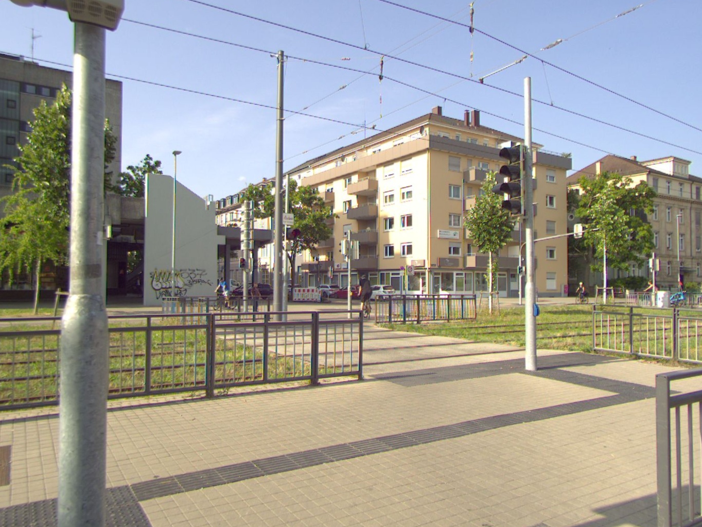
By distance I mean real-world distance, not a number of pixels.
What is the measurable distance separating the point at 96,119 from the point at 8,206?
2488 cm

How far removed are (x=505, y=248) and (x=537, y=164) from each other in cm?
969

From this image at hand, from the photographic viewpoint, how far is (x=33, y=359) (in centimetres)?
823

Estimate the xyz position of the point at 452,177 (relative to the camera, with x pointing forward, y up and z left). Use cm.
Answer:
(5191, 824, -1004)

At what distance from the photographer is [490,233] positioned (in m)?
22.4

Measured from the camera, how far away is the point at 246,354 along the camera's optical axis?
9.53 metres

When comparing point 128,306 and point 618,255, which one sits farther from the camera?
point 618,255

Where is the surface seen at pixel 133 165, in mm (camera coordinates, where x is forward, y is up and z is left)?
(39814, 7686, 17699)

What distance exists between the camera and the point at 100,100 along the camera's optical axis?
1866 mm

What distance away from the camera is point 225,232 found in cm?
3533

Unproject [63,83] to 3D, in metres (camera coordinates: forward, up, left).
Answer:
(1.68, 0.60, 1.00)

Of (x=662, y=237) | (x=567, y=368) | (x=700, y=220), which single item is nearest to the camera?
(x=567, y=368)

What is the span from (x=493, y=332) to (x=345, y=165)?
158ft

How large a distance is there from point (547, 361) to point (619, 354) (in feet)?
5.99

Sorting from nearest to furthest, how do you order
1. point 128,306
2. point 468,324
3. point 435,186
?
point 468,324, point 128,306, point 435,186

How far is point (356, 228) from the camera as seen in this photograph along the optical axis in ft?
195

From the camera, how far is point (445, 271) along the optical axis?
54.0 m

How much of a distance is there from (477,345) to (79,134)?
33.4 ft

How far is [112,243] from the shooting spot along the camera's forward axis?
45167 mm

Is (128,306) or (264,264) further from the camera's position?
(264,264)

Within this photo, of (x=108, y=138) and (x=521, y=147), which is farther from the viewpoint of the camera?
(x=108, y=138)

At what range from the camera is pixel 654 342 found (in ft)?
38.0

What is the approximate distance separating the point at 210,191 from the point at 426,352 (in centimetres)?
2801
